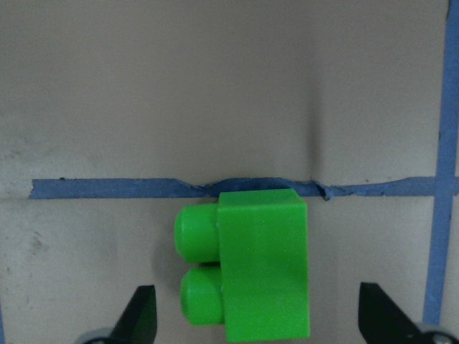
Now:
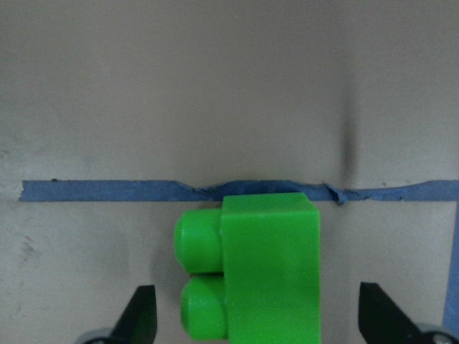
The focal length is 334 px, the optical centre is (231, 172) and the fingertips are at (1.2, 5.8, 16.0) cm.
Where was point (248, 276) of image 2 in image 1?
[242, 265]
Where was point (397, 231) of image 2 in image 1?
[380, 223]
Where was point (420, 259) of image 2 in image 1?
[402, 249]
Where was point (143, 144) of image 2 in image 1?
[145, 145]
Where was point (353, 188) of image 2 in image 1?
[339, 184]
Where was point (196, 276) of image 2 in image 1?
[194, 266]
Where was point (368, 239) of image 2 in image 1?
[353, 231]
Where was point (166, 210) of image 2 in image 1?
[166, 206]
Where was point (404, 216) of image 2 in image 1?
[385, 210]
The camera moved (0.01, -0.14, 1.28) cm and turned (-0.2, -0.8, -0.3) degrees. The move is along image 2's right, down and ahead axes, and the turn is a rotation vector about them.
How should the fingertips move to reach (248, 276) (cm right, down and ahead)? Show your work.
In image 1: (242, 265)
Lens distortion: small
Without the rotation = (242, 265) rotated by (0.2, 0.8, 0.3) degrees = (246, 264)
Shift in y = 264 − 276 = -12 px
Pixels from centre = 264 − 172 = 92 px
Depth = (focal length × move down − pixels from centre × move ahead) ÷ shift = (334 × (-0.14) − 92 × 1.28) ÷ (-12) = (-46.76 − 117.76) ÷ (-12) = -164.52 ÷ (-12) = 13.7 cm
Right of the camera = (x − centre x) × depth ÷ focal length = (248 − 231) × 13.7 ÷ 334 = 0.7 cm
Down from the camera = (y − centre y) × depth ÷ focal length = (276 − 172) × 13.7 ÷ 334 = 4.3 cm
From the fingertips = (right, down, depth) − fingertips = (0.7, 4.3, 13.7) − (1.2, 5.8, 16.0) = (-0.5, -1.5, -2.3) cm
Between the fingers? maybe
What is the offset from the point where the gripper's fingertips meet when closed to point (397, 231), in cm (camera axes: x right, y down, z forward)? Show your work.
In image 1: (380, 223)
Lens distortion: small
Without the rotation = (380, 223) rotated by (0.2, 0.8, 0.3) degrees = (385, 223)
Shift in x = 385 − 397 = -12 px
Pixels from centre = 385 − 231 = 154 px
Depth = (focal length × move right − pixels from centre × move ahead) ÷ shift = (334 × 0.01 − 154 × 1.28) ÷ (-12) = (3.34 − 197.12) ÷ (-12) = -193.78 ÷ (-12) = 16.1 cm
Right of the camera = (x − centre x) × depth ÷ focal length = (397 − 231) × 16.1 ÷ 334 = 8.0 cm
Down from the camera = (y − centre y) × depth ÷ focal length = (231 − 172) × 16.1 ÷ 334 = 2.8 cm
From the fingertips = (right, down, depth) − fingertips = (8.0, 2.8, 16.1) − (1.2, 5.8, 16.0) = (6.8, -3.0, 0.1) cm
Between the fingers? no
